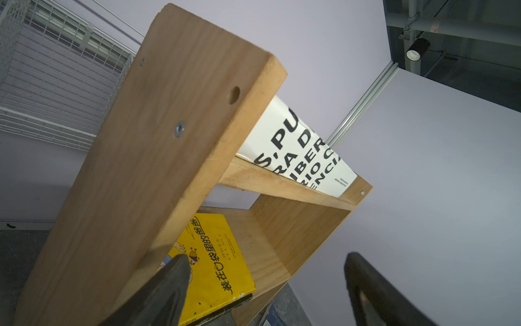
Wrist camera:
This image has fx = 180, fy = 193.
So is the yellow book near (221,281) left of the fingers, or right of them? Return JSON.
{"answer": "left"}
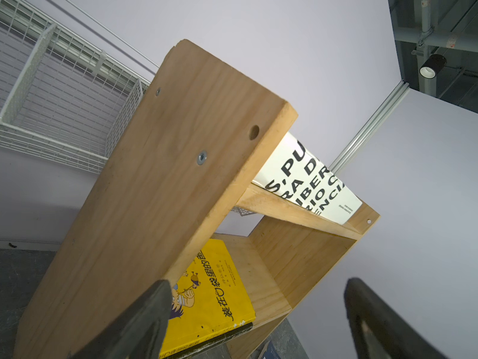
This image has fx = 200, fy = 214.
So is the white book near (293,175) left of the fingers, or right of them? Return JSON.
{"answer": "right"}
